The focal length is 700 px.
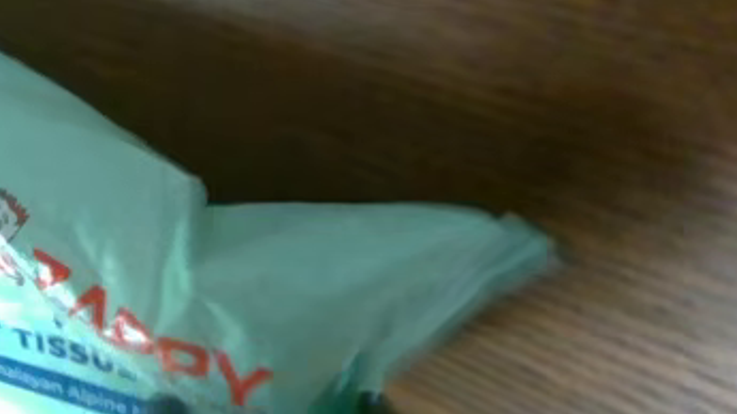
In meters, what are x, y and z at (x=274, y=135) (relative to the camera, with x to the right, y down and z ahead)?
(-0.013, -0.010, 0.093)

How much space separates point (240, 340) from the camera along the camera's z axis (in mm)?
83

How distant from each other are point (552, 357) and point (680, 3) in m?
0.045

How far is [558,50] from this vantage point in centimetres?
7.3

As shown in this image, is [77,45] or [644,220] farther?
[77,45]

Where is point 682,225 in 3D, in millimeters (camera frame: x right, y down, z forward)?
(32, 2, 77)

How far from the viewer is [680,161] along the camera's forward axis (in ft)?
0.241

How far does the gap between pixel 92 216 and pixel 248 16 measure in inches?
1.32

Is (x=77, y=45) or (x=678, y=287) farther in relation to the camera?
(x=77, y=45)

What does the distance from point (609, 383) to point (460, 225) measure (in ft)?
0.088

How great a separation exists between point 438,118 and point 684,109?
0.025 m

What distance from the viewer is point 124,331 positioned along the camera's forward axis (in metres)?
0.085

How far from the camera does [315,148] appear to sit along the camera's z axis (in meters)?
0.091

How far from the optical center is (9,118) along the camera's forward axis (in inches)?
3.59

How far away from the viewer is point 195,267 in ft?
0.282

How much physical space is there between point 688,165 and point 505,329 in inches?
1.22

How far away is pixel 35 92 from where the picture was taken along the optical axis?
0.094 m

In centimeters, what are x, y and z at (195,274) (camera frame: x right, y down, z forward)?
(-2.2, 0.8, 8.5)

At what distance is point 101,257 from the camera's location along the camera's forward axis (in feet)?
0.285

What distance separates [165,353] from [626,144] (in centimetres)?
5.8
